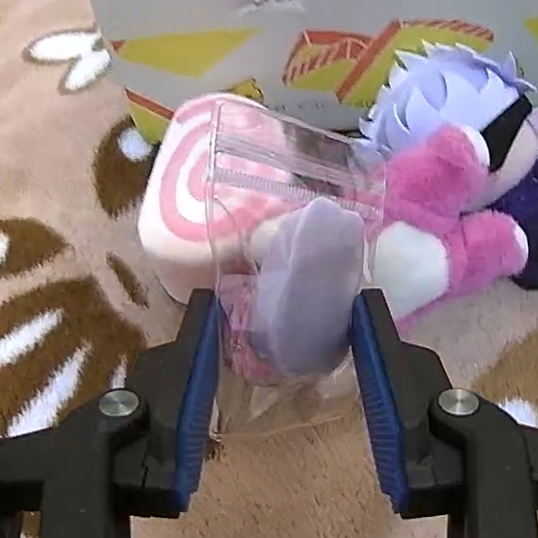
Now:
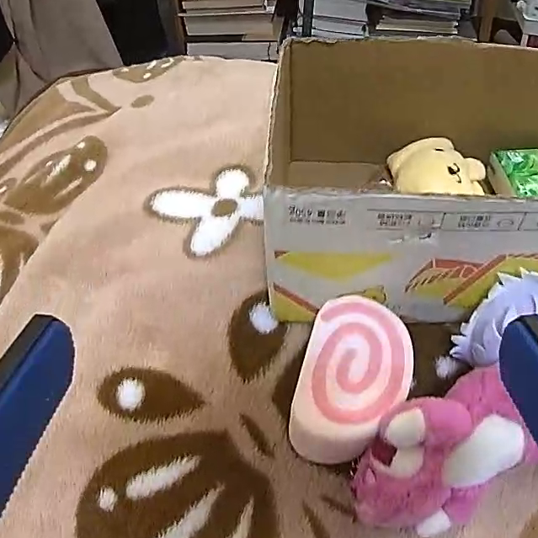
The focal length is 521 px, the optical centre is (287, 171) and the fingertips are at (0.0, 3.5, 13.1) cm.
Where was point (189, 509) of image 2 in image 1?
[53, 375]
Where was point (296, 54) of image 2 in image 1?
out of view
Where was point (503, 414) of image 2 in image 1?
[411, 222]
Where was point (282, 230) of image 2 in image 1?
[109, 10]
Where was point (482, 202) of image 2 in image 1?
out of view
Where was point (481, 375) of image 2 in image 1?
[379, 173]
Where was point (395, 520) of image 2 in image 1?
[277, 370]
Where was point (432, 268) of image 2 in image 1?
[307, 45]
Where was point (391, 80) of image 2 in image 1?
out of view
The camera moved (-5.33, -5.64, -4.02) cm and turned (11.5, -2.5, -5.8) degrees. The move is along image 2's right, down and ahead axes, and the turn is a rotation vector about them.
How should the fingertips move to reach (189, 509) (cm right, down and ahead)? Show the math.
In image 1: (53, 375)
Lens distortion: too large to triangulate
Depth by eye ≈ 22.1 cm
Right of the camera ≈ -5.0 cm
Down from the camera ≈ 17.2 cm
Offset = (right, down, depth) - fingertips = (-5.0, 17.2, 22.1) - (0.0, 3.5, 13.1) = (-5.0, 13.7, 9.0) cm
Is that point where the fingertips would close? no
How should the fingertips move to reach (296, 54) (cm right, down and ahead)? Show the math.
In image 1: out of view, so can't triangulate
Depth by eye ≈ 33.3 cm
Right of the camera ≈ 0.6 cm
Down from the camera ≈ -7.7 cm
Offset = (right, down, depth) - fingertips = (0.6, -7.7, 33.3) - (0.0, 3.5, 13.1) = (0.6, -11.2, 20.2) cm
Is that point where the fingertips would close? no
